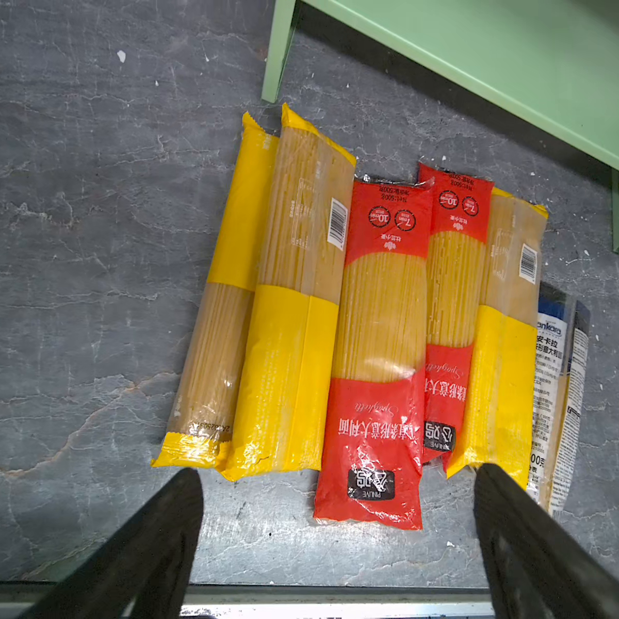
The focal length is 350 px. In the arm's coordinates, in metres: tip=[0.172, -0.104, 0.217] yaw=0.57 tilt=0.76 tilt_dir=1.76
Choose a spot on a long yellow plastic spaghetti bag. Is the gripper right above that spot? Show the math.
Long yellow plastic spaghetti bag: pixel (276, 441)
Spot straight below the gripper: (263, 426)
Error right in the image ≈ 0.010 m
Error up in the image ≈ -0.010 m
Image right, in the arm's axes = (cos(yaw), sin(yaw)) = (cos(0.57), sin(0.57)) = (0.842, 0.540)
Image up, in the arm's axes = (-sin(yaw), cos(yaw)) = (-0.540, 0.842)
Move = error right · image right + error up · image up = 0.010 · (0.842, 0.540) + (-0.010) · (-0.540, 0.842) = (0.014, -0.003) m
New position = tip + move = (0.172, -0.104) + (0.014, -0.003) = (0.186, -0.107) m
Distance to move = √(0.014² + (-0.003)²) = 0.014 m
Lined up (within 0.02 m)? 0.014 < 0.02, so yes
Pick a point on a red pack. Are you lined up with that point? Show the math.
Red pack: pixel (373, 435)
Spot straight below the gripper: (263, 426)
Error right in the image ≈ 0.089 m
Error up in the image ≈ -0.011 m
Image right, in the arm's axes = (cos(yaw), sin(yaw)) = (cos(0.57), sin(0.57)) = (0.842, 0.540)
Image up, in the arm's axes = (-sin(yaw), cos(yaw)) = (-0.540, 0.842)
Move = error right · image right + error up · image up = 0.089 · (0.842, 0.540) + (-0.011) · (-0.540, 0.842) = (0.081, 0.039) m
New position = tip + move = (0.172, -0.104) + (0.081, 0.039) = (0.253, -0.065) m
Distance to move = √(0.081² + 0.039²) = 0.090 m
Lined up (within 0.02 m)? 0.090 ≥ 0.02, so no
